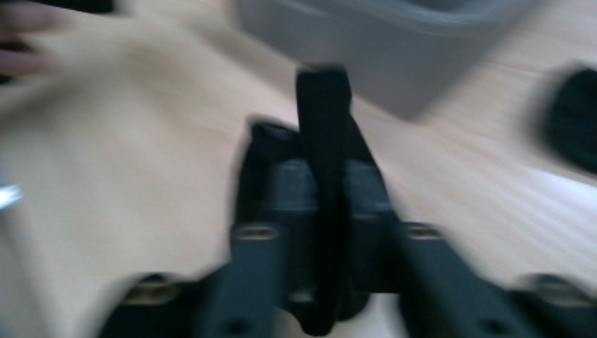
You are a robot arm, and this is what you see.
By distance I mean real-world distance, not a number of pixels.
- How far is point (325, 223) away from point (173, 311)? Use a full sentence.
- Measured point to point, point (325, 223) and point (173, 311) are 4.6 cm apart.
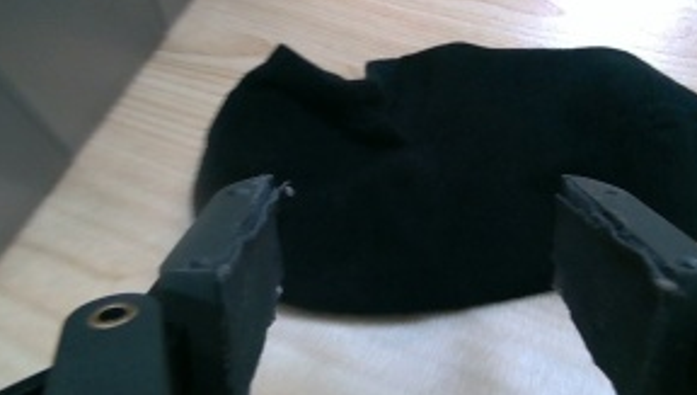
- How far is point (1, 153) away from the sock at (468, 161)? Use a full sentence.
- Measured point to point, point (1, 153) and the sock at (468, 161) are 13.0 cm apart.
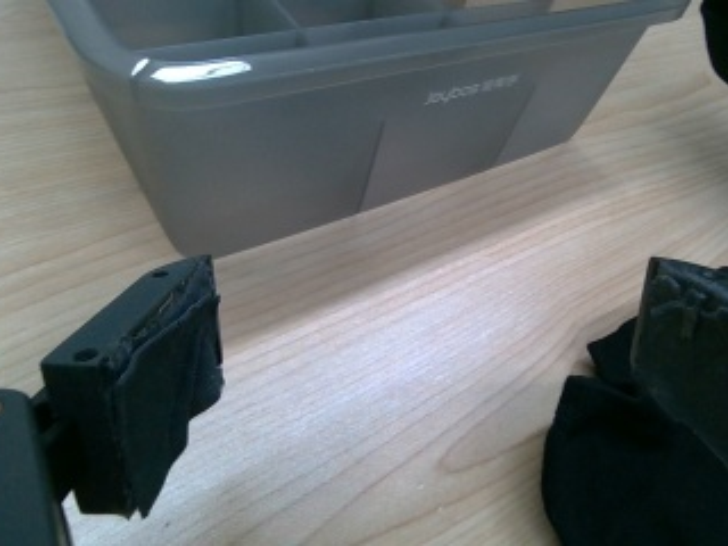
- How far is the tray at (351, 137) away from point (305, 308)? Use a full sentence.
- Measured point to point, the tray at (351, 137) and point (305, 308) are 5.9 cm apart.
